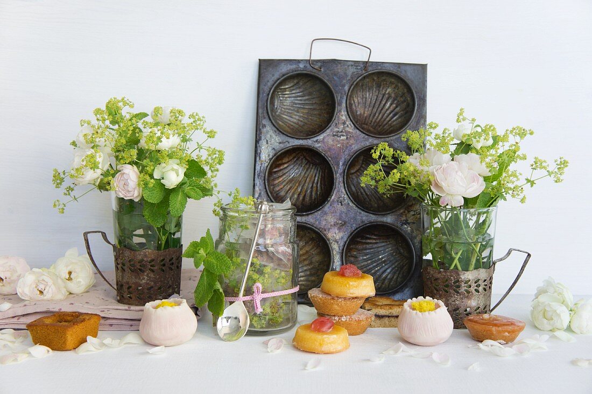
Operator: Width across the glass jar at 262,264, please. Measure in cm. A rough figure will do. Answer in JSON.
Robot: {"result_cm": 8}
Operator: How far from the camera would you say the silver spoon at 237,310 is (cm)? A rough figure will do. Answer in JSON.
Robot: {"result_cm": 78}
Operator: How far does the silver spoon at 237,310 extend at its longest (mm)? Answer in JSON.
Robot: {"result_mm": 147}
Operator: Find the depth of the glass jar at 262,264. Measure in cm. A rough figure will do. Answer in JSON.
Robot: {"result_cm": 79}
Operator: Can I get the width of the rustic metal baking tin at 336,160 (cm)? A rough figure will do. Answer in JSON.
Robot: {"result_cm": 22}
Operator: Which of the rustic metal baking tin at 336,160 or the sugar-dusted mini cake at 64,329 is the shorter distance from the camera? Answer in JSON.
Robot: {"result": "sugar-dusted mini cake"}
